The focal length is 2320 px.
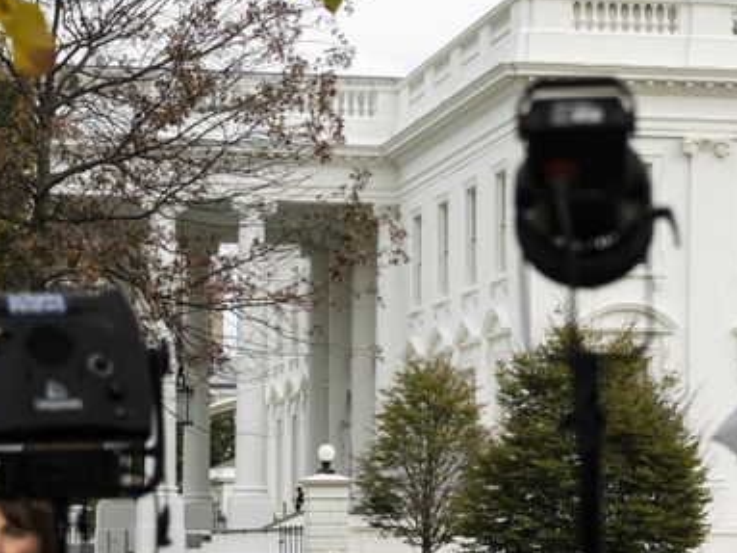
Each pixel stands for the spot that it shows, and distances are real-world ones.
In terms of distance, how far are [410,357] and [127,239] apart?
21.2m

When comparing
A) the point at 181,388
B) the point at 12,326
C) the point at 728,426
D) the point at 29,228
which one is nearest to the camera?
the point at 12,326

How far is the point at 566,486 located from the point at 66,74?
11672 mm

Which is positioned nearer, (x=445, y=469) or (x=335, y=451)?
(x=445, y=469)

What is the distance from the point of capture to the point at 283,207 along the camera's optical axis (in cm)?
5695

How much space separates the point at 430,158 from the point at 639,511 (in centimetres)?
1991

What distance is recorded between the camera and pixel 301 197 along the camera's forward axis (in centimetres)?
5559

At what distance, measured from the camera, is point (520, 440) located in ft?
119

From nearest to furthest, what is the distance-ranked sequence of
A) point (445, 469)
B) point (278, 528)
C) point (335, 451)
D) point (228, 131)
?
point (228, 131) < point (445, 469) < point (278, 528) < point (335, 451)

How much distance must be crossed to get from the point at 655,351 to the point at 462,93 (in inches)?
341

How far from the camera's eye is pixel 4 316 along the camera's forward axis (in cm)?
623

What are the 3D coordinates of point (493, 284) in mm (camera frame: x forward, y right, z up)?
(48387, 2613, -160)

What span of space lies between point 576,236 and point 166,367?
1486mm

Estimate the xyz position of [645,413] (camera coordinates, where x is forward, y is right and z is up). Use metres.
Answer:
(35.06, 4.21, -2.08)

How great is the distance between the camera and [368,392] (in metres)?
58.9

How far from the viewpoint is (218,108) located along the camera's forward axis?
92.1 feet

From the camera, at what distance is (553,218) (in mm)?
5660

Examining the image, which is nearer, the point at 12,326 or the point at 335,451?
the point at 12,326

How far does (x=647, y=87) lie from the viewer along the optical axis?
46383mm

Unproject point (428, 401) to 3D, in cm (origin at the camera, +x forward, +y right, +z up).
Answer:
(4196, 108, -227)

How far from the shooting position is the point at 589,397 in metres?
5.68

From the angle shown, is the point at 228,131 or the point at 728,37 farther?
the point at 728,37

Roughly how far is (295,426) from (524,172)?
6204cm
